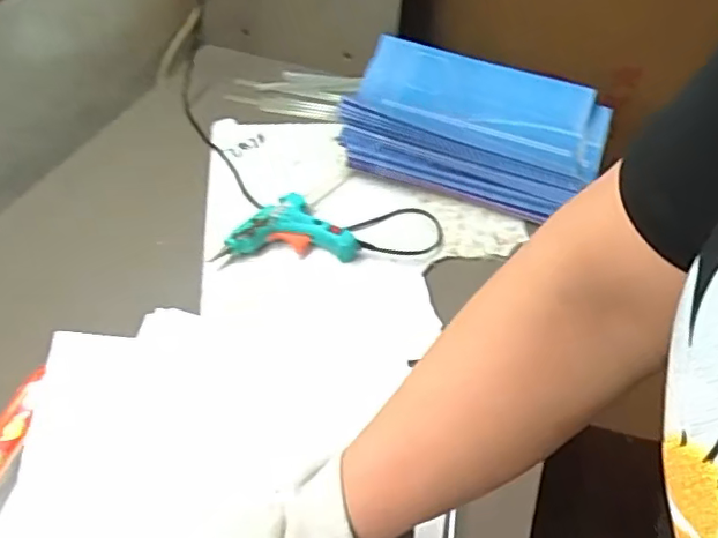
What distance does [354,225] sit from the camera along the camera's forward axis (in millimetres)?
722

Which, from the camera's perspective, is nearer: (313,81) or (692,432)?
(692,432)

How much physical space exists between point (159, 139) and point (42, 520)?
1.736 ft

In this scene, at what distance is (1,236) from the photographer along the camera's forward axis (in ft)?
2.654

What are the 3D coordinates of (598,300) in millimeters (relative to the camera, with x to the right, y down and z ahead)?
(109, 14, 298)

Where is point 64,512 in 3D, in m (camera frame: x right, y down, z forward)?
(-0.222, 0.183, 0.491)

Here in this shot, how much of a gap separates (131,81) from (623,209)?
3.286 feet

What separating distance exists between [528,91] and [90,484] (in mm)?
683

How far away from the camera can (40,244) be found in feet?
2.768

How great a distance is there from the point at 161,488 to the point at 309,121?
524mm

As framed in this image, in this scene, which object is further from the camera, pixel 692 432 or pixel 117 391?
pixel 117 391

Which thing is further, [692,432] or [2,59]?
[2,59]

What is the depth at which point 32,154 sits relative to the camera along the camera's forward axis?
0.856 m

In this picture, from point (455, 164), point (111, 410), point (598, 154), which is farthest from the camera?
point (598, 154)

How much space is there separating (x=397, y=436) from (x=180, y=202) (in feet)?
2.125

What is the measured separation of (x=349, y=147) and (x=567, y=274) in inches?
19.68

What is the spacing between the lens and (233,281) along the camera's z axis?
657 millimetres

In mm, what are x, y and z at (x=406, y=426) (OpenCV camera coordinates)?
(25, 83, 343)

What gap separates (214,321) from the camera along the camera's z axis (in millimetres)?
614

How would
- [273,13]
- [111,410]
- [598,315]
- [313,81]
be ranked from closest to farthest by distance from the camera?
[598,315] < [111,410] < [313,81] < [273,13]

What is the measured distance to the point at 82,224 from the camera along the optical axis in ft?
2.793

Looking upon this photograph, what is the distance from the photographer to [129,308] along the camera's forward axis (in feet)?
3.190

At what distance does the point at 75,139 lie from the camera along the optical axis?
37.71 inches
